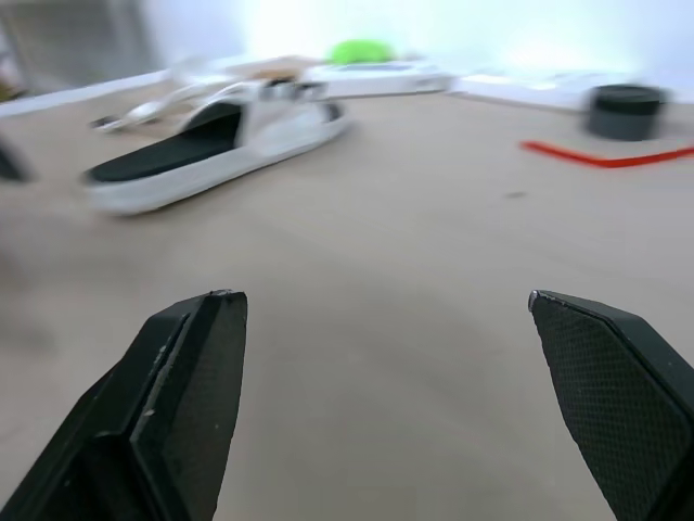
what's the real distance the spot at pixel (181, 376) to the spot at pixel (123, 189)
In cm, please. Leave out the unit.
26.5
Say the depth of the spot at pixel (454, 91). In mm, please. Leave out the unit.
551
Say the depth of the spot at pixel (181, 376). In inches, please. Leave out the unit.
2.5
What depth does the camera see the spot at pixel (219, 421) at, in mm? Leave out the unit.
75
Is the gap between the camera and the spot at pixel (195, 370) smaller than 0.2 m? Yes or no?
Yes.
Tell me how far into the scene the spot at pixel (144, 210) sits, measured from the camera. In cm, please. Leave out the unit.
29.6
